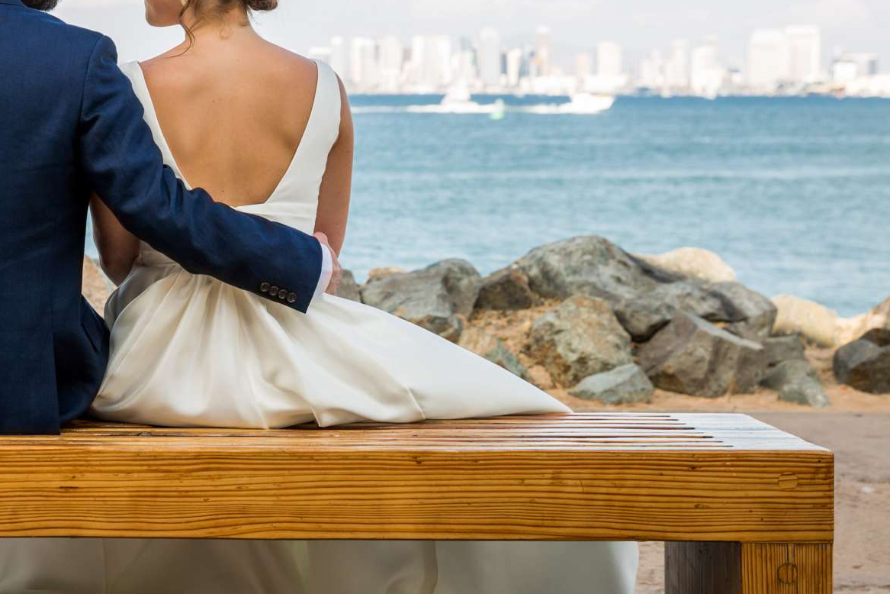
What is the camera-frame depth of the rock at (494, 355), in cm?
808.6
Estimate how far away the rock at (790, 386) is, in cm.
775.0
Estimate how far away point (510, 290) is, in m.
9.227
